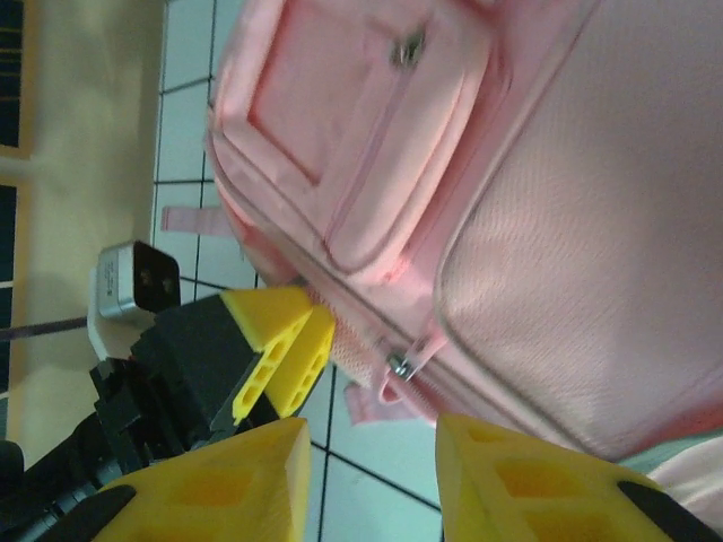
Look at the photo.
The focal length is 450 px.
> If this photo were cut into a left photo and a right photo, which one, left or right, would the student bag located at (542, 226) mostly fit into?
right
> Which half, top or bottom, does the pink strap located at (186, 218) occupy after the frame is given a three-quarter turn clockwise?
bottom
> A stop to keep the pink strap located at (186, 218) from being dragged toward the gripper should go on which side of the pink strap located at (186, 218), right or left, in the camera's view?
right
